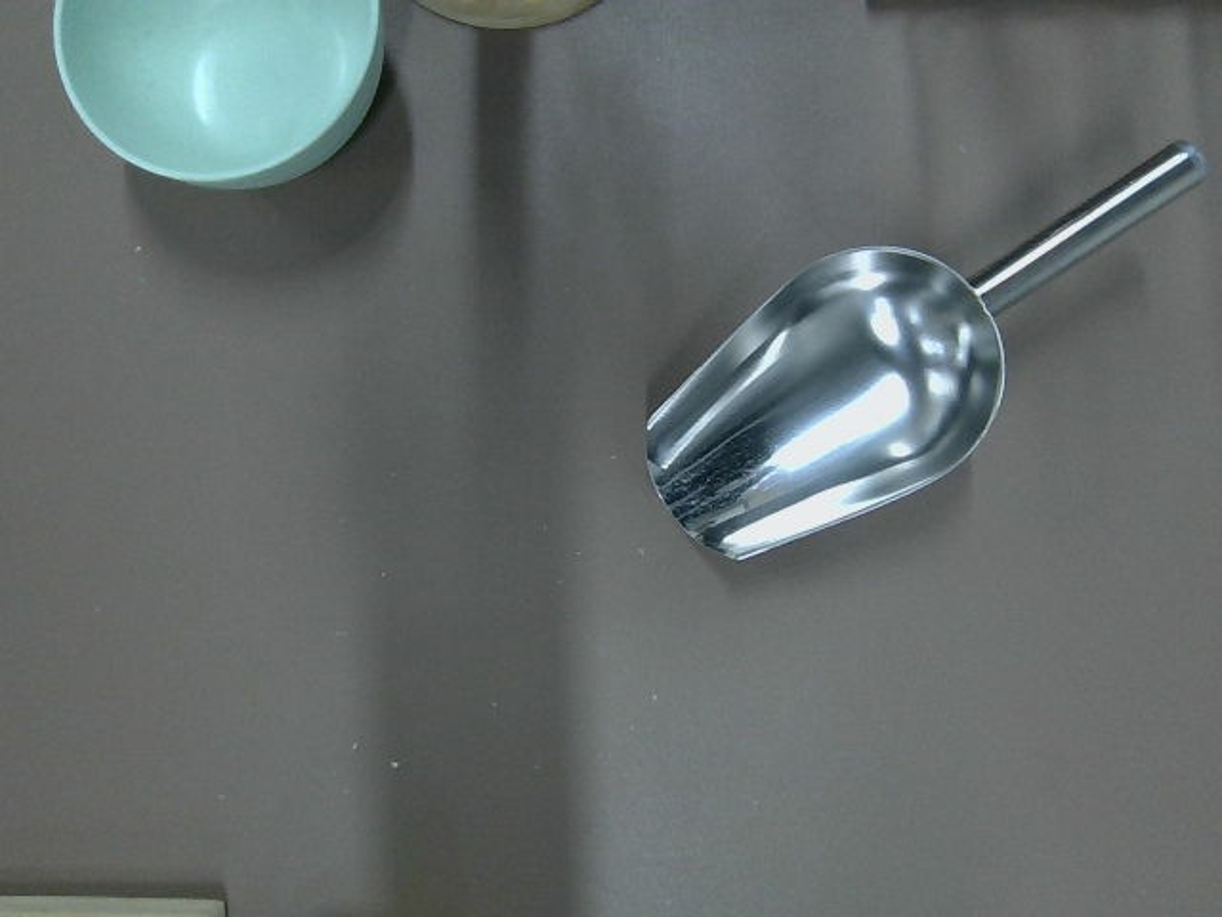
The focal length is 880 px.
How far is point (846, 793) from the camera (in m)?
0.377
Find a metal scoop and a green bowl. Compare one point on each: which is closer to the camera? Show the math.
Metal scoop: pixel (854, 390), depth ≈ 36.1 cm
Green bowl: pixel (214, 94), depth ≈ 40.2 cm
Comparison: 36.1 < 40.2
Answer: metal scoop
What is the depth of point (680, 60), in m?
0.400
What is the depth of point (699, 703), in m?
0.382
